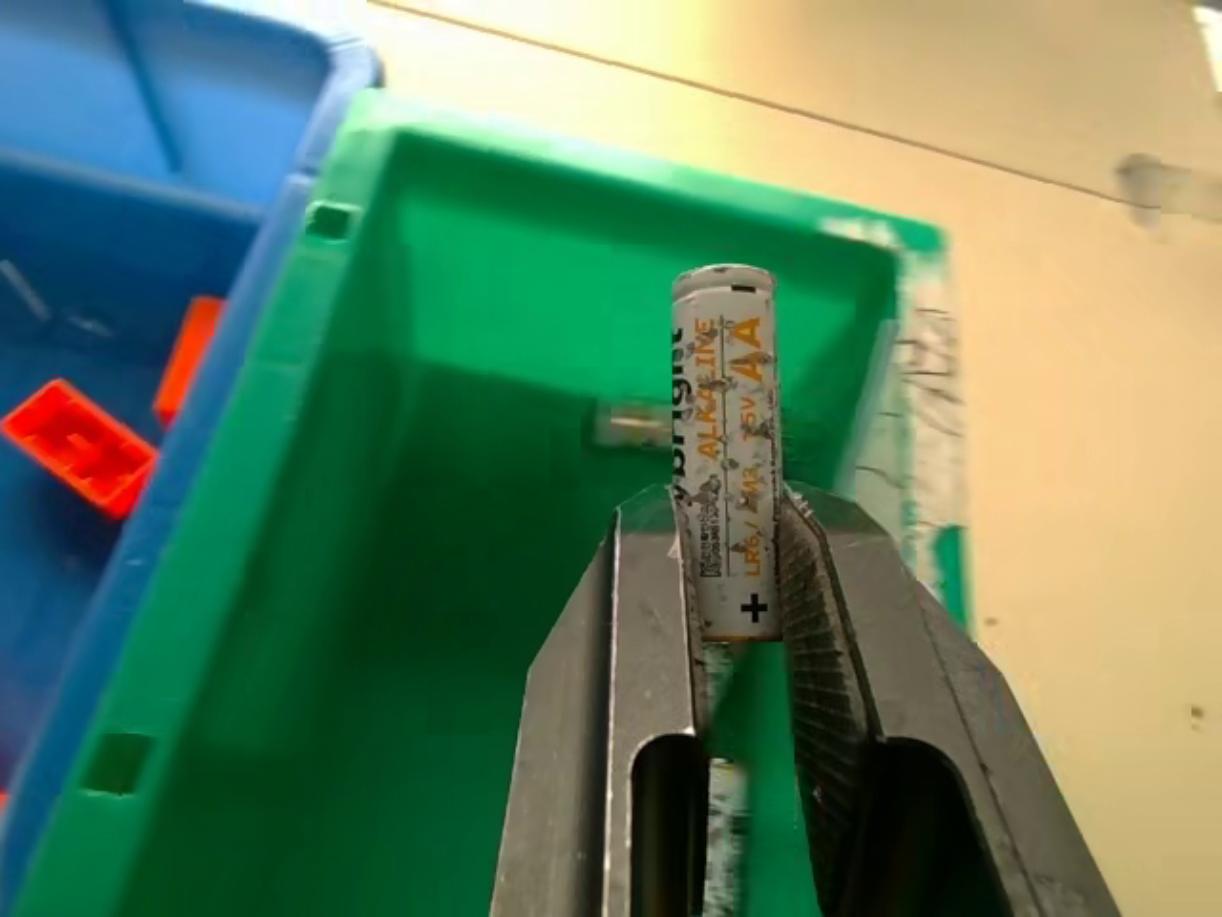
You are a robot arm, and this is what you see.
### What would you say the width of the held battery is?
It measures about 0.013 m.

### The length of the held battery is what?
Approximately 0.047 m.

### Give me the range from the camera to the held battery.
That's 0.093 m.

